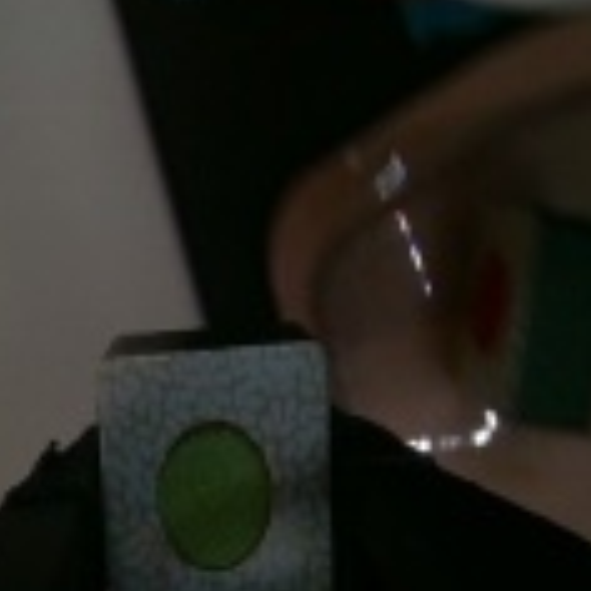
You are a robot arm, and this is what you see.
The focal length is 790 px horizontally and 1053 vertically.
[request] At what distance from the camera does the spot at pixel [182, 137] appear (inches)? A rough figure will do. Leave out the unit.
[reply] 8
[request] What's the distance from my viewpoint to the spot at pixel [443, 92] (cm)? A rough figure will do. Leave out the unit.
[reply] 20
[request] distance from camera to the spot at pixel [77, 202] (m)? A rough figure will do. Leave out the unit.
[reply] 0.20
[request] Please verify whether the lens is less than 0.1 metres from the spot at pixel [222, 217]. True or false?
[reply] False.
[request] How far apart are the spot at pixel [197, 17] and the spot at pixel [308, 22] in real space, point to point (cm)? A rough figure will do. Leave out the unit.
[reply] 3
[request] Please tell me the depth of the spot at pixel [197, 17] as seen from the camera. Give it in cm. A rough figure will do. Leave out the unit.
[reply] 20
